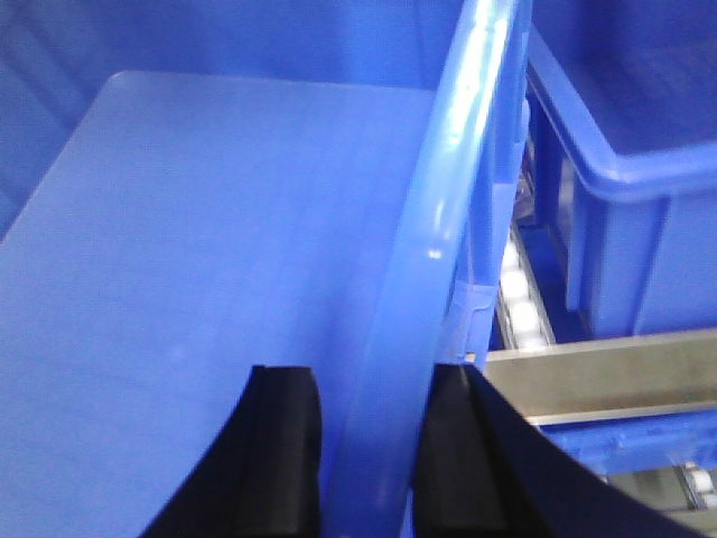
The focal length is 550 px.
Between the steel rail near (605, 376) and point (696, 272), the distance is 11.1 cm.
The vector from the bin floor near (225, 224) to point (103, 409) has a length of 11.4 cm.
Point (599, 138) lies at roughly 30.5 cm from the camera.
The camera sees point (599, 148) at a depth of 29.9 cm.
The front-to-back separation from the bin floor near (225, 224) back to the steel rail near (605, 376) is 10.0 cm.
